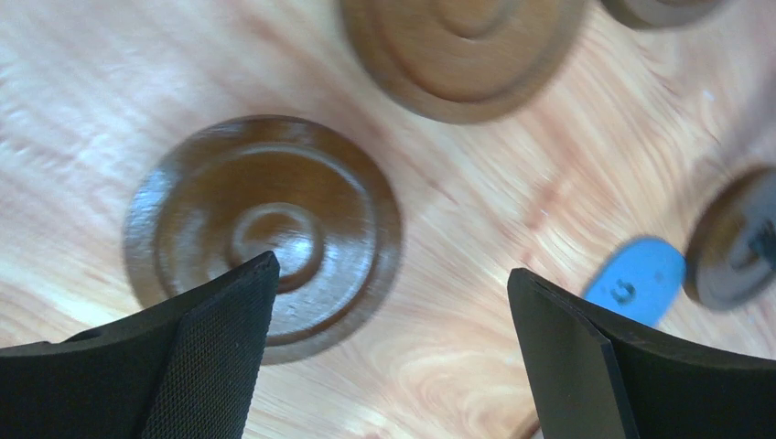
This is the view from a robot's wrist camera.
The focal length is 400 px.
The blue coaster at x=634, y=287 appears at a camera distance of 25.9cm.
The dark brown coaster at x=731, y=247 lies roughly 27.0cm from the fingertips.
With respect to the gripper tips, the lateral displacement of the blue coaster at x=634, y=287 is 15.8cm right.
